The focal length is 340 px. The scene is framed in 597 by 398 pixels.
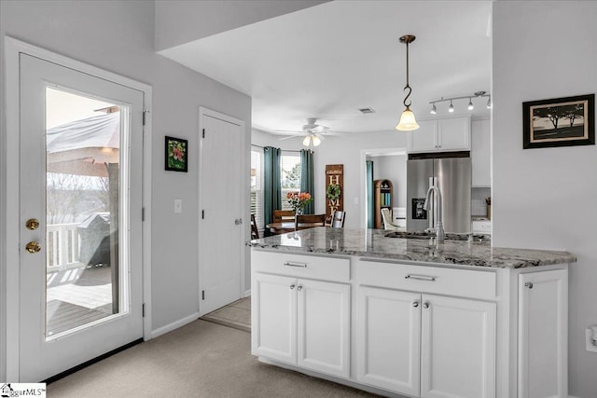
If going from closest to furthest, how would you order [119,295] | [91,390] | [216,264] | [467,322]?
1. [467,322]
2. [91,390]
3. [119,295]
4. [216,264]

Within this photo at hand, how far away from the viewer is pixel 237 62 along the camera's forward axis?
3113mm

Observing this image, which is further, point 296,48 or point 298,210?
point 298,210

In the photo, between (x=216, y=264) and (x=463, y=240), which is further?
(x=216, y=264)

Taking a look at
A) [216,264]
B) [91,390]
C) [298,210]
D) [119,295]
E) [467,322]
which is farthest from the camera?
[298,210]

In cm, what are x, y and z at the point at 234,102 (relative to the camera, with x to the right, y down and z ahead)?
(-73, -109, 390)

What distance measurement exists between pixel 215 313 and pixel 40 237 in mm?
1827

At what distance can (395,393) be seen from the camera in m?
2.00

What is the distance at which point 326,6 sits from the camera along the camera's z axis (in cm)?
217

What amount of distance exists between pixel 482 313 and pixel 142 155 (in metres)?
2.62

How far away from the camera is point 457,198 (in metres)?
4.83

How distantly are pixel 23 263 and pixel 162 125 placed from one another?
147 centimetres

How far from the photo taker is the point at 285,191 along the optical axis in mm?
6844

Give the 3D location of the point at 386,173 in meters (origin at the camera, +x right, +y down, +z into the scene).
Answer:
(2.16, -0.62, 8.39)

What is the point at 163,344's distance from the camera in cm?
278

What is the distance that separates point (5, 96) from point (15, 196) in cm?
57

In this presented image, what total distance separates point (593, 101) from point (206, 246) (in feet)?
10.5

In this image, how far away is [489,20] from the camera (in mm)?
2275

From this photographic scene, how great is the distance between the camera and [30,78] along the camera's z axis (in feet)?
6.77

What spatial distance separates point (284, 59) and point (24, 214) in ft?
7.35

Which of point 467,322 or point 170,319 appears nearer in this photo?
point 467,322

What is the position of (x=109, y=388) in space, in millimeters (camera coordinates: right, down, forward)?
(-1178, 1180, 2137)

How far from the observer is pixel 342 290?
2068 millimetres
